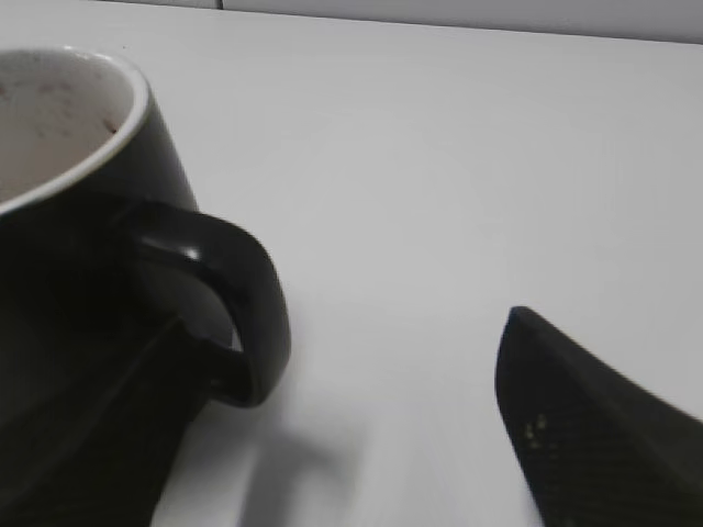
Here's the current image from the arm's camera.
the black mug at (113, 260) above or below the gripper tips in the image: above
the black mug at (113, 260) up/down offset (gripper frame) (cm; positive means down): -2.5
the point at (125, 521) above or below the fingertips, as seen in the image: below
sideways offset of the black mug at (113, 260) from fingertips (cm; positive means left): +4.7
